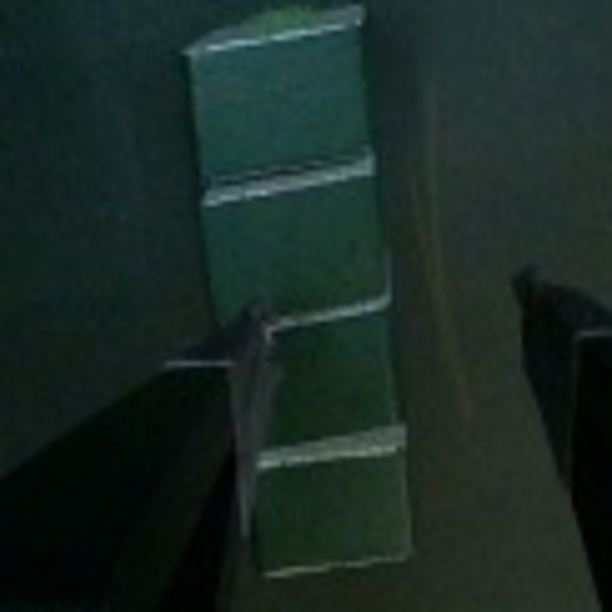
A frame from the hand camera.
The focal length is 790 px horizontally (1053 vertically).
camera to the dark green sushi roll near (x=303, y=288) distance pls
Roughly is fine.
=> 0.17m.
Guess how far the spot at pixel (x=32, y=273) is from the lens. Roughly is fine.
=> 0.21m.
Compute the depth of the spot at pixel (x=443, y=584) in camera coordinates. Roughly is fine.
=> 0.22m.
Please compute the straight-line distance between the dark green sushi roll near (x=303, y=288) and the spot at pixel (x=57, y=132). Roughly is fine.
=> 0.07m.
